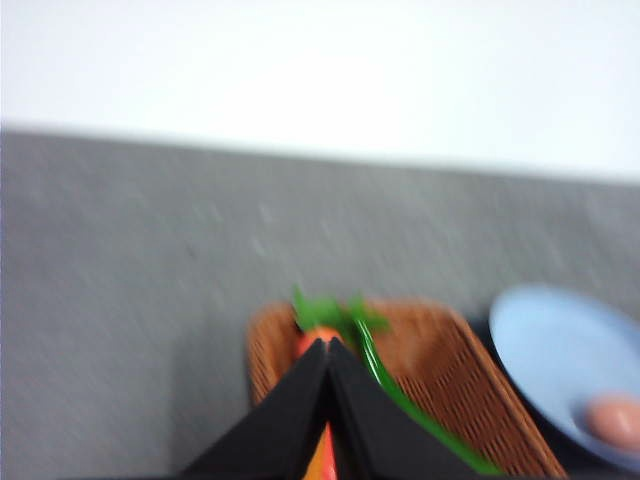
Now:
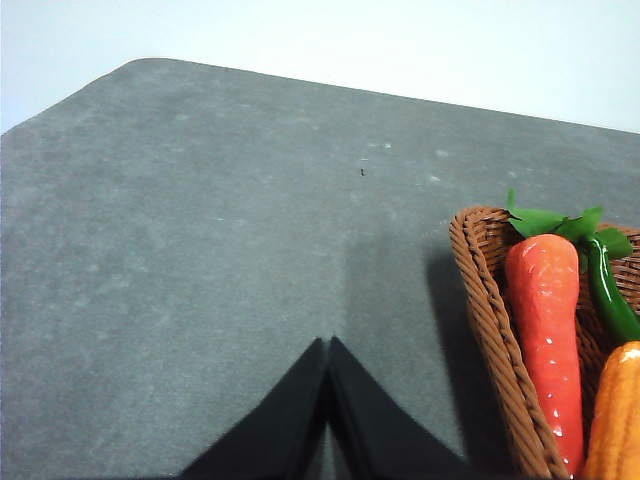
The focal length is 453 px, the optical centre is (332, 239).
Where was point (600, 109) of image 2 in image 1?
[403, 153]
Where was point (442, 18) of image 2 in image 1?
[259, 86]
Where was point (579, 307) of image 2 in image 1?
hidden
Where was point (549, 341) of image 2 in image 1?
hidden
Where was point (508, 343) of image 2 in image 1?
hidden
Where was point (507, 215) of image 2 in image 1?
[293, 310]
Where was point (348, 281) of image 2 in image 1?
[173, 381]
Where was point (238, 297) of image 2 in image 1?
[65, 424]
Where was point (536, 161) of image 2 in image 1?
[348, 214]
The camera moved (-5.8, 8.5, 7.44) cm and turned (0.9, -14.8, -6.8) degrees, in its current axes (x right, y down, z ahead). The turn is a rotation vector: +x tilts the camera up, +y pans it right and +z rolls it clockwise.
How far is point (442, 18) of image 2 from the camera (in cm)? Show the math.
In image 1: (259, 86)
Lens distortion: small
With the camera's turn undone = (259, 86) rotated by (-0.9, 14.8, 6.8) degrees = (395, 94)
Parallax in y = 94 − 18 = 76 px
Pixels from centre = 94 − 239 = -145 px
Depth = (focal length × move down − pixels from centre × move ahead) ÷ parallax = (453 × 8.5 − (-145) × 7.44) ÷ 76 = (3850.5 − (-1078.8)) ÷ 76 = 4929.3 ÷ 76 = 64.9 cm
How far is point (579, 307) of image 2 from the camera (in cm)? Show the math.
In image 1: hidden, so can't triangulate
Depth by eye ≈ 30.4 cm
